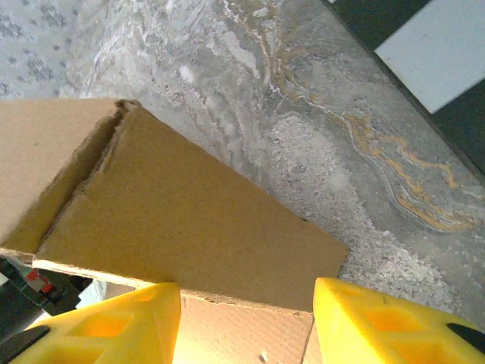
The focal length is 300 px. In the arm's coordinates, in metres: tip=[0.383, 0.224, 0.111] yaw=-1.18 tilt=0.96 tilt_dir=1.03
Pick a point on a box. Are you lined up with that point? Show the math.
Box: pixel (110, 197)
Going straight down, the gripper lands at: (357, 280)
Gap right in the picture ≈ -0.008 m
Gap up in the picture ≈ 0.026 m
Picture right, in the arm's axes = (cos(yaw), sin(yaw)) = (cos(-1.18), sin(-1.18)) = (0.381, -0.925)
Picture up, in the arm's axes = (-sin(yaw), cos(yaw)) = (0.925, 0.381)
Move = gap right × picture right + gap up × picture up = -0.008 × (0.381, -0.925) + 0.026 × (0.925, 0.381) = (0.021, 0.017) m
New position = tip + move = (0.383, 0.224) + (0.021, 0.017) = (0.404, 0.241) m
Distance to move = √(0.021² + 0.017²) = 0.027 m
Lined up (within 0.02 m)? 0.027 ≥ 0.02, so no
